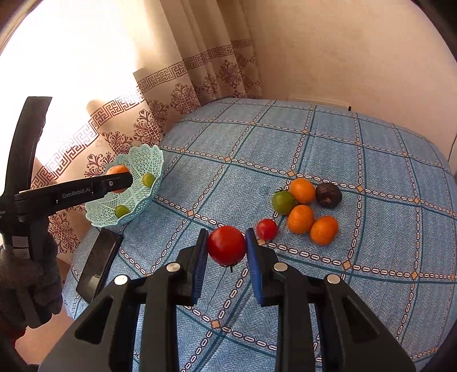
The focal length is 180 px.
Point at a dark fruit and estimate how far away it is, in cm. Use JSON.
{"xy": [329, 197], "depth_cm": 21.8}
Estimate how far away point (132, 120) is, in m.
0.422
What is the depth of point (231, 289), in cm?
20.1
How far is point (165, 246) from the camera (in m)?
0.261
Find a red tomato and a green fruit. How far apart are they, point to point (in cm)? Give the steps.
Red tomato: at (226, 242), depth ≈ 10.8 cm
Green fruit: at (283, 202), depth ≈ 23.3 cm
Offset in the image plane ≈ 7.9 cm
Depth offset = 23.3 − 10.8 = 12.5 cm
Total distance = √(offset in the image plane² + depth offset²) = √(7.9² + 12.5²) = 14.8 cm
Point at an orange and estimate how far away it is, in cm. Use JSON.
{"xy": [300, 220], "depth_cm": 20.5}
